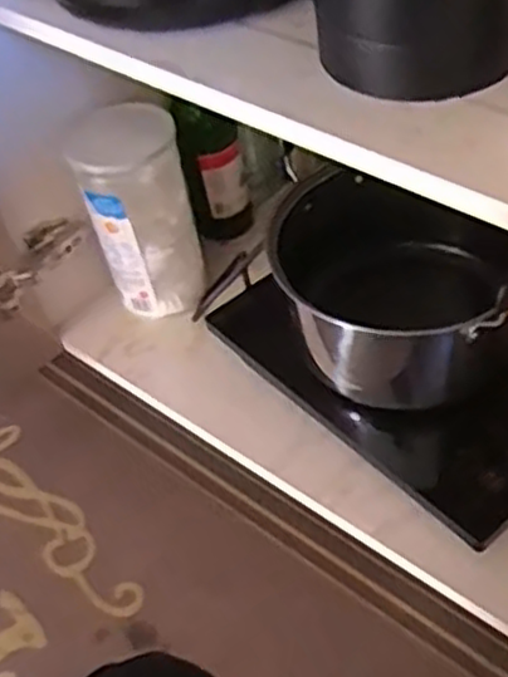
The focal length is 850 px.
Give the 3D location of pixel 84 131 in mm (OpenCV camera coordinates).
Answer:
(-160, -198, 844)

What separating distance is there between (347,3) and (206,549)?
0.512 m

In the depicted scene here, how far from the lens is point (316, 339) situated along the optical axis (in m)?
0.717

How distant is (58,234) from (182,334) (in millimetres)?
159

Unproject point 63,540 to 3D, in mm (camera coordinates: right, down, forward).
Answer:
(-185, 199, 859)

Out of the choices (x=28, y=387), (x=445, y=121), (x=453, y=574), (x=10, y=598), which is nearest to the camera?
(x=445, y=121)

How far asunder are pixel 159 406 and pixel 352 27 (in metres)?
0.466

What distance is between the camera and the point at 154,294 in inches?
35.54

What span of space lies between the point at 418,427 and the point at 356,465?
0.214 ft

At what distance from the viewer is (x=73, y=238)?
892mm

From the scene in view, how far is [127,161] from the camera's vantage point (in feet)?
2.613

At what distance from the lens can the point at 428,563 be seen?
691mm

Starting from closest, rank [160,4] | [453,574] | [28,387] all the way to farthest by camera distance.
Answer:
[160,4], [453,574], [28,387]

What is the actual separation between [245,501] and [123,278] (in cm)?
26.5

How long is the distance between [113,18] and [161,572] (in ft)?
1.605

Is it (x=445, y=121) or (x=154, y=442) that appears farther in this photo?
(x=154, y=442)

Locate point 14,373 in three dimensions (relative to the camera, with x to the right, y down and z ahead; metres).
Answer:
(-0.254, 0.038, 0.947)

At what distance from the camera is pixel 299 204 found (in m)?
0.776

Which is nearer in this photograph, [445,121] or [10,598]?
[445,121]

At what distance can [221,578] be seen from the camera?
801 millimetres

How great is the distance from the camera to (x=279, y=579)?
0.782 meters

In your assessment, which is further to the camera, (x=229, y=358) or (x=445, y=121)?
(x=229, y=358)

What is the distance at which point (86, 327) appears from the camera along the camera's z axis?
3.082ft
